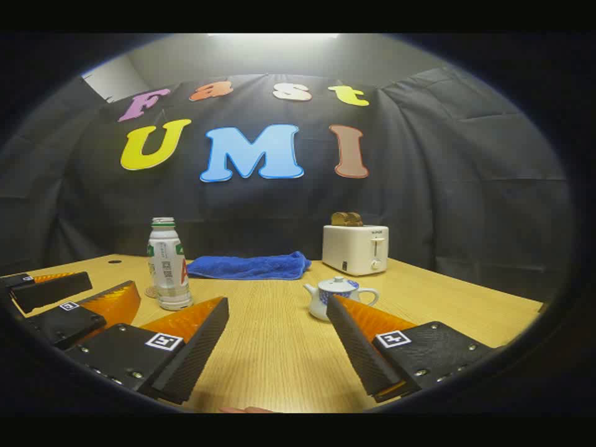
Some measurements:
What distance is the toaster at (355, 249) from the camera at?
about 49.0 centimetres
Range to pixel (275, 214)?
about 64.1 centimetres
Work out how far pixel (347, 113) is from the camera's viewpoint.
about 70.2 centimetres
